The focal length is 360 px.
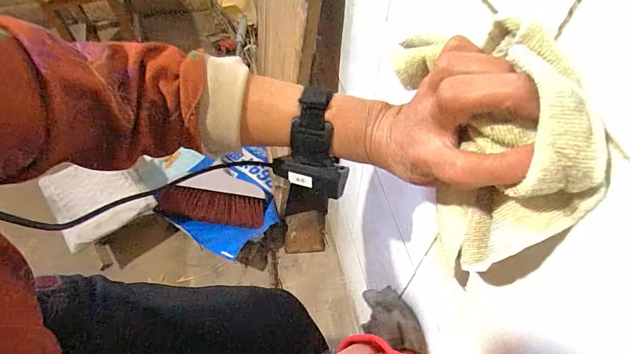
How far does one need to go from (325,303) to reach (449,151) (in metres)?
0.895

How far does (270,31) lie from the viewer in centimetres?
125.0

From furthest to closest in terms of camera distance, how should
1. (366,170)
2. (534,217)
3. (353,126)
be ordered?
(366,170) → (353,126) → (534,217)

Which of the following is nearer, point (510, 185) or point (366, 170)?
point (510, 185)

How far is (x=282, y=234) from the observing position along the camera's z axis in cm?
106.9

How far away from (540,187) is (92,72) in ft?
0.955

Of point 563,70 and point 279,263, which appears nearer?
point 563,70

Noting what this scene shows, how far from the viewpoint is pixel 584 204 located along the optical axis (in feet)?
0.580

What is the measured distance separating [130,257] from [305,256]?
0.523m

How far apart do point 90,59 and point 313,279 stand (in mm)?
870

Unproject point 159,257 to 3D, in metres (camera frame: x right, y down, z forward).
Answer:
(-0.463, 0.239, 1.068)

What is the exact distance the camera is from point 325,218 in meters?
1.091

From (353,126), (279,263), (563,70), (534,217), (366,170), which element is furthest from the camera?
(279,263)

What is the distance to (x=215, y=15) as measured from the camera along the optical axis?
170.0 centimetres

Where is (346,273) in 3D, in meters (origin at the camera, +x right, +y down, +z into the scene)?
(0.089, 0.272, 1.018)

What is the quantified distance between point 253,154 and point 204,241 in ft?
1.124

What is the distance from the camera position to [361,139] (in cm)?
29.0

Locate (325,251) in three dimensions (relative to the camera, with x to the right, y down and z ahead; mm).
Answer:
(30, 219, 1060)

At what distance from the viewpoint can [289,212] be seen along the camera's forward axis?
110.9cm

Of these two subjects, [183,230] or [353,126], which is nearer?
[353,126]

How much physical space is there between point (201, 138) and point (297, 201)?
0.789 m

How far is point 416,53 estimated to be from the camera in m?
0.267

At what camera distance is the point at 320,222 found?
1090mm
